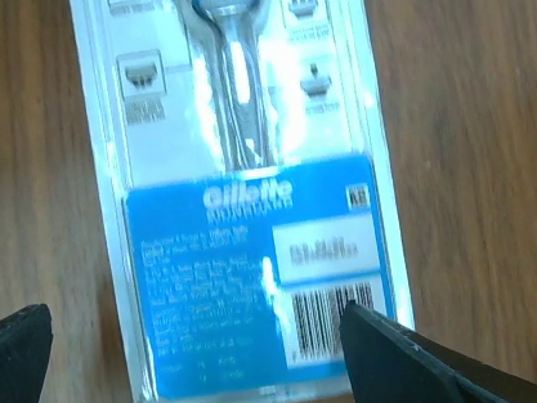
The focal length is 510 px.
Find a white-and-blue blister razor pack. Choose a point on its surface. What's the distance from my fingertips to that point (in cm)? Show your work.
Where the fingertips would meet: pixel (194, 315), depth ≈ 14.9 cm
White-and-blue blister razor pack: pixel (228, 66), depth ≈ 16.7 cm
Ahead = object depth - fingertip depth = 16.7 - 14.9 = 1.8 cm
Right of the fingertips ≈ 1.1 cm
Down from the fingertips ≈ -8.0 cm
Straight-line distance = sqrt(ahead^2 + right^2 + down^2) = sqrt(1.8^2 + 1.1^2 + (-8.0)^2) = 8.3 cm
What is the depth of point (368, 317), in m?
0.131
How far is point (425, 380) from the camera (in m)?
0.096
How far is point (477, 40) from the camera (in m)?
0.180
